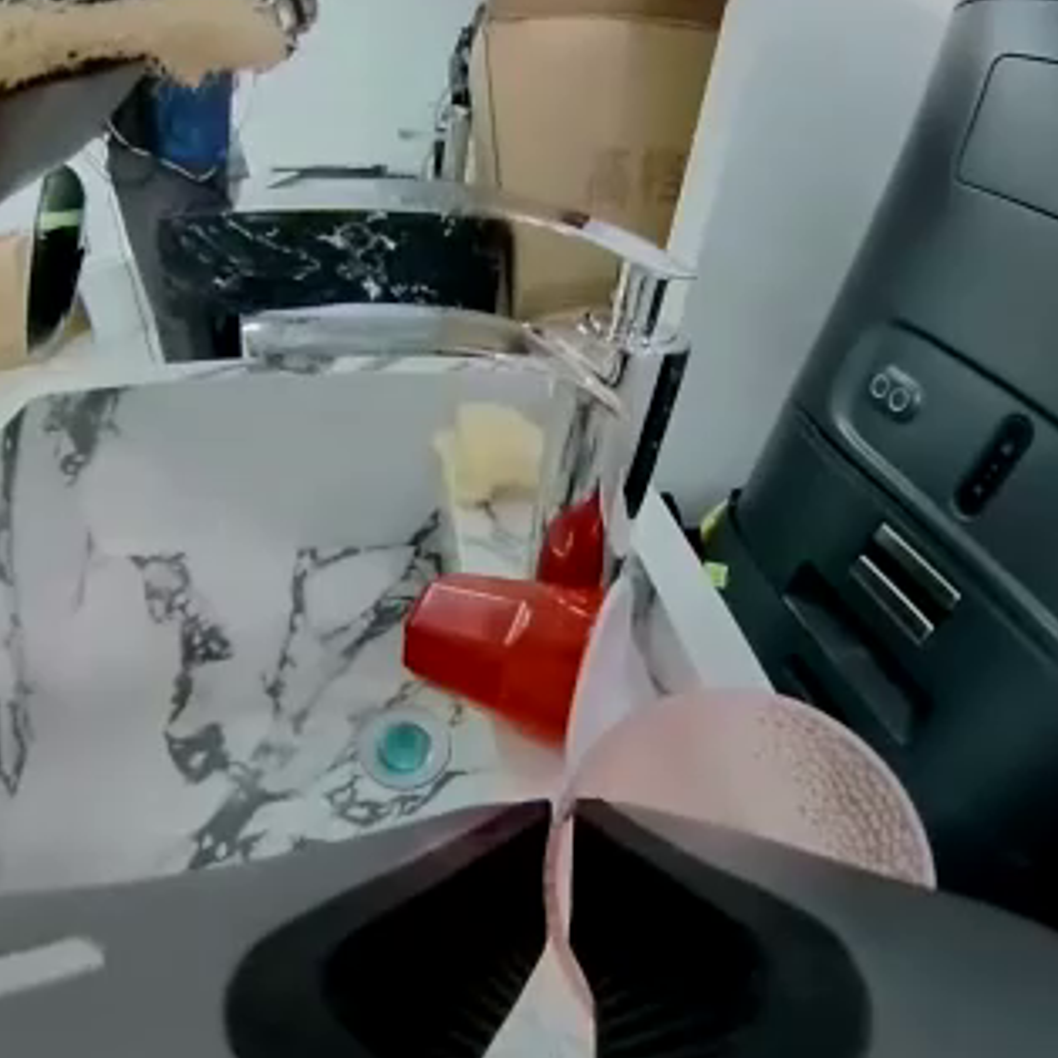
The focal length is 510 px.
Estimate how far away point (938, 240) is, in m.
0.363
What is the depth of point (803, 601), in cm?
59.9
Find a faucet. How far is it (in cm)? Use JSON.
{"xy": [628, 362], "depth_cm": 16.5}
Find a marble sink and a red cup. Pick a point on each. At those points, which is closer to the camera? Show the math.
Marble sink: at (106, 591), depth ≈ 37.2 cm
Red cup: at (493, 648), depth ≈ 19.1 cm
Depths: 19.1 < 37.2
Answer: red cup
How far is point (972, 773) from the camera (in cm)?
39.0
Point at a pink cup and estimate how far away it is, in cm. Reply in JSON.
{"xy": [766, 783], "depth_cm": 13.4}
